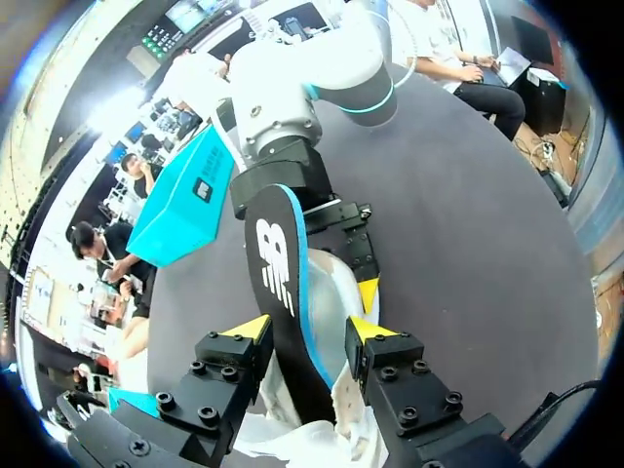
### How far is the spot at pixel (450, 365) from where the picture was taken, in mm?
About 148 mm.

### How far is the spot at pixel (198, 387) from where the picture was taken, in mm?
About 50 mm.

### How far is the spot at pixel (474, 177) from where the picture was taken, in mm?
About 224 mm.

### How far is the spot at pixel (203, 356) from where the picture was taken, in mm?
About 68 mm.

### How far is the spot at pixel (318, 88) from where the picture was taken, in mm?
About 204 mm.

